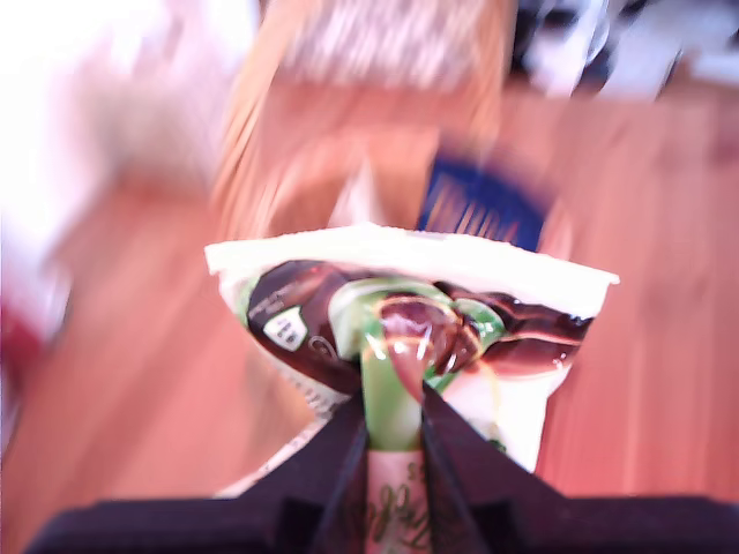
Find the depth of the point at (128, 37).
498 millimeters

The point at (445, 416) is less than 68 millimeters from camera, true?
no

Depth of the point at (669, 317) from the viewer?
396 millimeters

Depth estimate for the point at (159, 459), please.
384 millimeters

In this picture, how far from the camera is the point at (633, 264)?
430 millimeters

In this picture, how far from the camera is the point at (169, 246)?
527 millimeters

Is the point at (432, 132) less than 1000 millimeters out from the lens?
yes

